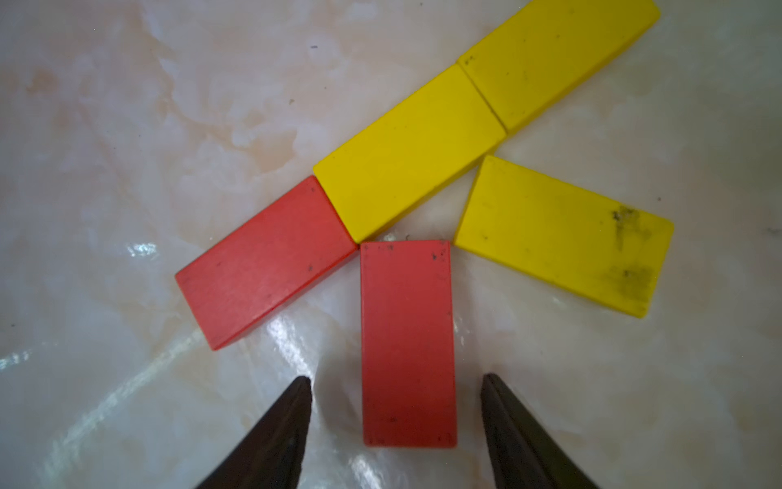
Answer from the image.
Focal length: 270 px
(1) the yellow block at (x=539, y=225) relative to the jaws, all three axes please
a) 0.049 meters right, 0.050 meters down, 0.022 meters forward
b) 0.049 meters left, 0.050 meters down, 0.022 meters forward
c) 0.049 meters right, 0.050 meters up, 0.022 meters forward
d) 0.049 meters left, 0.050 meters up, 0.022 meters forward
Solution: c
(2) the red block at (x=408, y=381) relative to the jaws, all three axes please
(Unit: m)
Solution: 0.005 meters right, 0.012 meters up, 0.005 meters back
